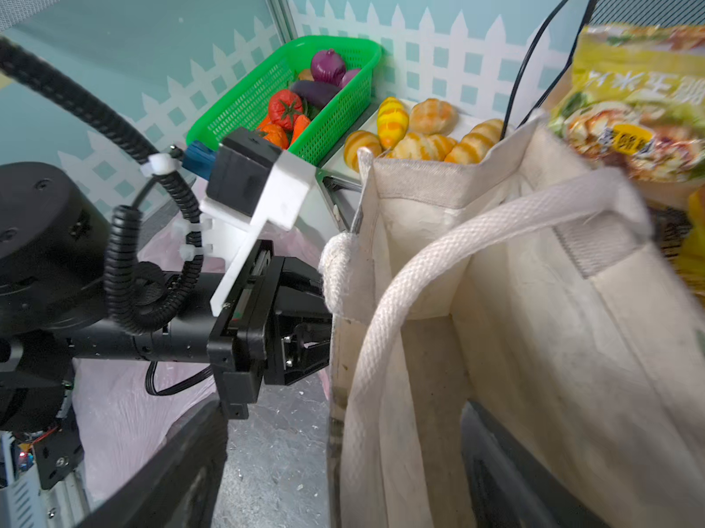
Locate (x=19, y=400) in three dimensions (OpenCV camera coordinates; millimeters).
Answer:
(-399, 152, 346)

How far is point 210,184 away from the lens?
13.9 cm

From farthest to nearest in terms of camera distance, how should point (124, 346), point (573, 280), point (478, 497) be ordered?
point (124, 346) → point (573, 280) → point (478, 497)

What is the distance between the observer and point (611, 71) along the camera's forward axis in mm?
224

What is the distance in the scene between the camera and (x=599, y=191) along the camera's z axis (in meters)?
0.112

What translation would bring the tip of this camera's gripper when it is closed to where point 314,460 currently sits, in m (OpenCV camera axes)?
(-0.039, 0.157, 0.240)

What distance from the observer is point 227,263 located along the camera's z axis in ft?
0.588

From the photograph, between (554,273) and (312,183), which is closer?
(312,183)

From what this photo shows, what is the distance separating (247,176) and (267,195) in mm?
12

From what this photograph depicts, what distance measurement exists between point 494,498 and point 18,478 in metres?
0.614

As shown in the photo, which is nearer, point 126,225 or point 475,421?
point 475,421

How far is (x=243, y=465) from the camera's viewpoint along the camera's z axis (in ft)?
1.141

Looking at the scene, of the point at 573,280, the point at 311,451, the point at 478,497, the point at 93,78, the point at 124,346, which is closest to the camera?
the point at 478,497

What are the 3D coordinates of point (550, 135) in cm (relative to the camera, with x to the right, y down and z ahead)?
(10.4, -6.4, 15.7)

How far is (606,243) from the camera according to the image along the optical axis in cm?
13.4

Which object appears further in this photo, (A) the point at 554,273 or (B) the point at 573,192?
(A) the point at 554,273

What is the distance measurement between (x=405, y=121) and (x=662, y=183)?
1.274ft

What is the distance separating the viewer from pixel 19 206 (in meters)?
0.124

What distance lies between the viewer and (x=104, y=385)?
1.407 feet

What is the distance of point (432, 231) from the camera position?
7.02 inches

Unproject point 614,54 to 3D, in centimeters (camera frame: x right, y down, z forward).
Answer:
(20.2, -15.2, 23.0)

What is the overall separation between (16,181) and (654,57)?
39.8 cm

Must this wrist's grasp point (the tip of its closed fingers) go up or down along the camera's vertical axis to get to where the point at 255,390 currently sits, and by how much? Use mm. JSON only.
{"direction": "down", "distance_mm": 20}

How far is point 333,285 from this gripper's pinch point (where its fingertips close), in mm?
48

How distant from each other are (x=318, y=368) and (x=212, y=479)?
0.117m

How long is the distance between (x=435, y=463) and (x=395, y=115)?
501 millimetres

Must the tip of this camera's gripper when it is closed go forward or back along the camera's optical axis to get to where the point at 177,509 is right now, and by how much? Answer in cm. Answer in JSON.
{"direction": "back", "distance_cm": 2.4}
